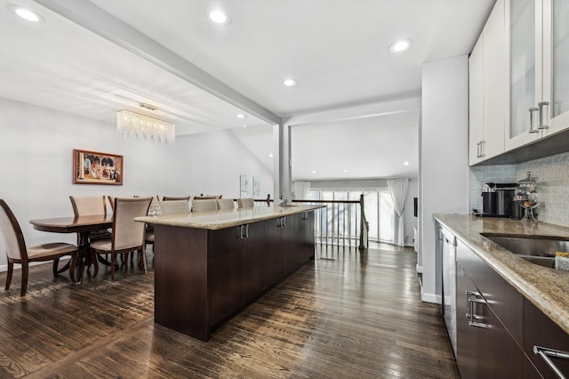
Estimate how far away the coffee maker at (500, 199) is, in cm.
213.5
